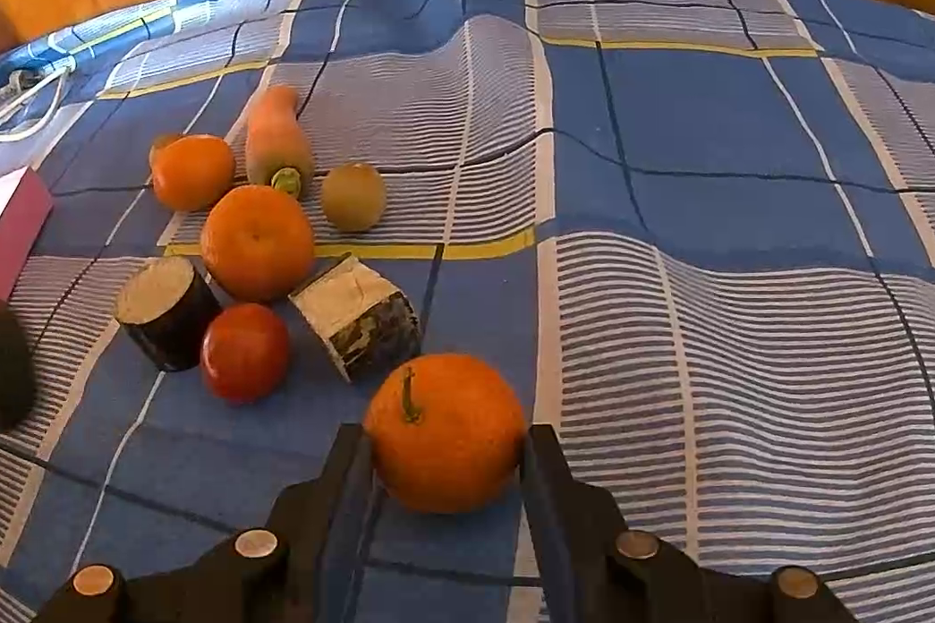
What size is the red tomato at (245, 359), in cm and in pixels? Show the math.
True size ≈ 3.0 cm
Edge pixels: (245, 302), (245, 404)
Size in the image = 404 - 302 = 102 px
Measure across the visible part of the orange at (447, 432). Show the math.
True size ≈ 3.7 cm
Edge pixels: (424, 355), (471, 510)
Size in the image = sqrt((471 - 424)^2 + (510 - 355)^2) = 162 px
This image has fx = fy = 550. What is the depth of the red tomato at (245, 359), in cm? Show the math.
Depth = focal length * true size / size in the image = 550 * 3.0 / 102 = 16.2 cm
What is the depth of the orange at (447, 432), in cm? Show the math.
Depth = focal length * true size / size in the image = 550 * 3.7 / 162 = 12.6 cm
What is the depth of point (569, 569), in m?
0.074
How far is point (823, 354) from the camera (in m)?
0.141
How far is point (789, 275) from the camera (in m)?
0.162
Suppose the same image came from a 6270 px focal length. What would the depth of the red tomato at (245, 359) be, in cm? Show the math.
Depth = focal length * true size / size in the image = 6270 * 3.0 / 102 = 184.4 cm
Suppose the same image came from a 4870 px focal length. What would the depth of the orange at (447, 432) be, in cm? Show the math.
Depth = focal length * true size / size in the image = 4870 * 3.7 / 162 = 111.2 cm
